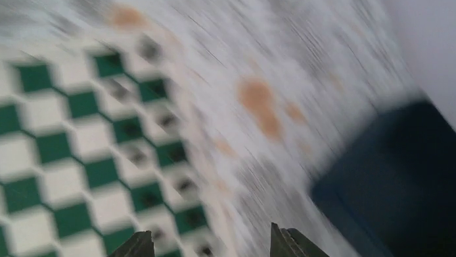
remaining end effector advance to the dark blue bin at (406, 189)? (Unit: mm)
Answer:
About 267mm along the axis.
Give the straight-line distance between the board at (31, 163) and the tool tip. (Unit: mm)
Answer:
254mm, roughly.
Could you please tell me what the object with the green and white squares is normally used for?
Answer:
Playing board games
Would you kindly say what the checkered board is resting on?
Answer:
A mottled, pale surface
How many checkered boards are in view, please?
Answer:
One
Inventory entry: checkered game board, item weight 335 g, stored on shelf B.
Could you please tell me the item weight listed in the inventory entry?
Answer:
The listed item weight is 335 g.
